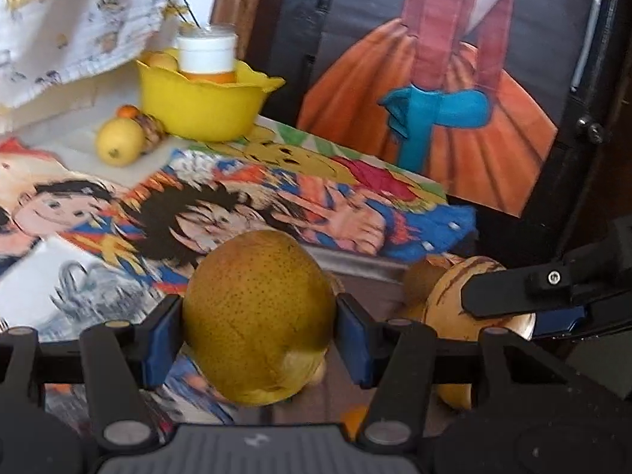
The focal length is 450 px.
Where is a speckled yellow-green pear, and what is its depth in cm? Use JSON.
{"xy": [259, 303], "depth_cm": 12.1}
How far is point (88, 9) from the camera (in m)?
0.460
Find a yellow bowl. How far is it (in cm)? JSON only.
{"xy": [202, 111], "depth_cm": 57.2}
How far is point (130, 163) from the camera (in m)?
0.503
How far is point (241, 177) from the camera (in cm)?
52.2
